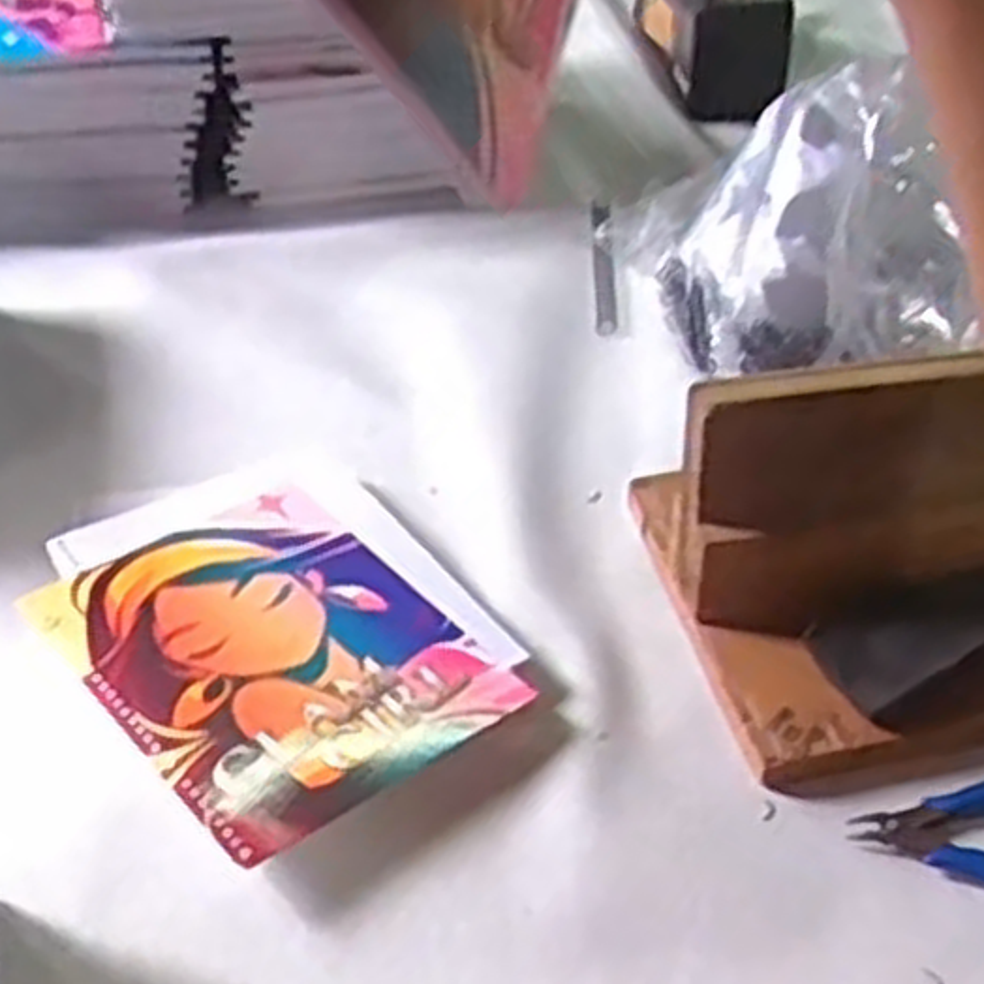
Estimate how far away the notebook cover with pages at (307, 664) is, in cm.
62.6
